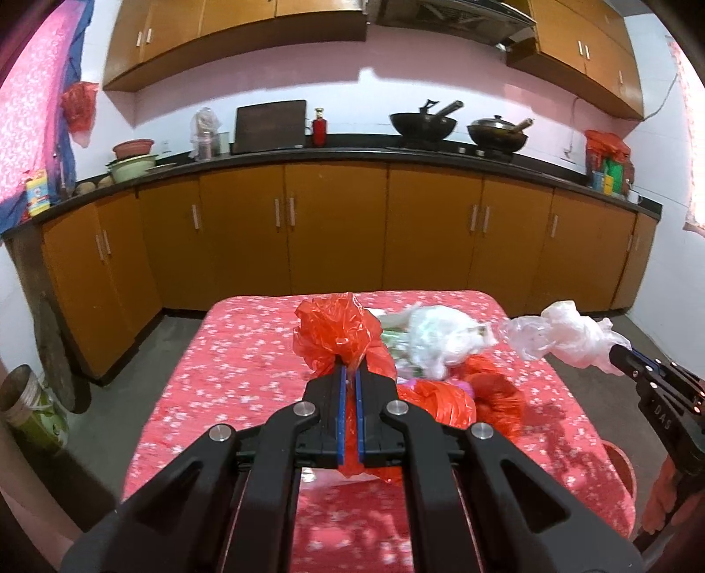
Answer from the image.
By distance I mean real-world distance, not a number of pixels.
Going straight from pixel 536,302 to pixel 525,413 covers 115.4 centimetres.
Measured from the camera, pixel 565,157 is 125.6 centimetres away.
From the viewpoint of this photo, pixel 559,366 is 91.9 centimetres away.
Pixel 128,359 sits 90.6 centimetres from the camera.
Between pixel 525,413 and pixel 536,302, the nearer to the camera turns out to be pixel 525,413.
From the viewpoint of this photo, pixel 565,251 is 100.7 centimetres away.
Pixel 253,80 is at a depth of 115.5 centimetres.
